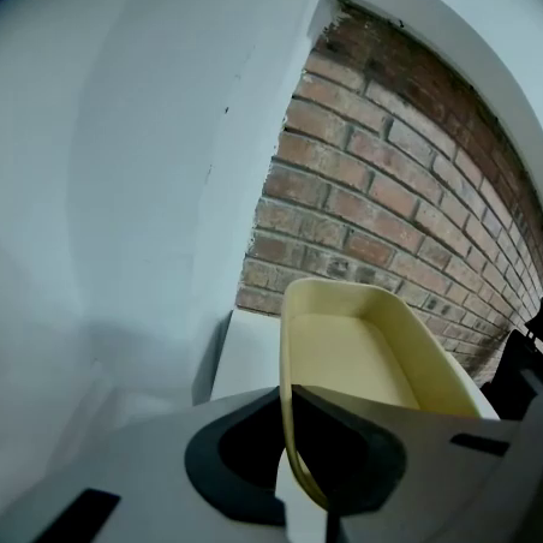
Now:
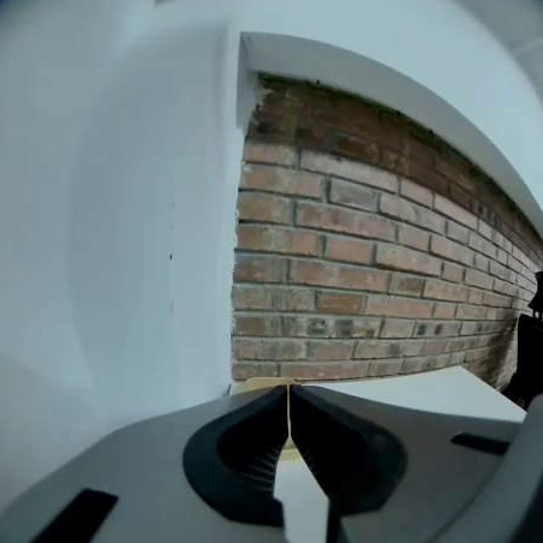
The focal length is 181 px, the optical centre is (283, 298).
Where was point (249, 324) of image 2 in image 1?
[268, 247]
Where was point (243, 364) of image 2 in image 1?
[250, 291]
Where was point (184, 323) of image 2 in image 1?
[212, 207]
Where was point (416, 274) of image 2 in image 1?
[445, 247]
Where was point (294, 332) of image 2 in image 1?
[314, 267]
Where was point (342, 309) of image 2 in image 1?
[369, 256]
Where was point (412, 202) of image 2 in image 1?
[463, 175]
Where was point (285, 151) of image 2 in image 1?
[352, 75]
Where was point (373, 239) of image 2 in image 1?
[418, 195]
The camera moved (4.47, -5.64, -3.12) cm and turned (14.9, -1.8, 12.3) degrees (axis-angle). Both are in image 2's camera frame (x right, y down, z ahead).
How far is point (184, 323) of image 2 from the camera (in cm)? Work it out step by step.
Match in image 1: (212, 207)
Lens distortion: too large to triangulate
Estimated depth ≈ 19.5 cm
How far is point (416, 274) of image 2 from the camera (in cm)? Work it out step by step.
Match in image 1: (445, 247)
Lens distortion: too large to triangulate
Estimated depth ≈ 40.2 cm
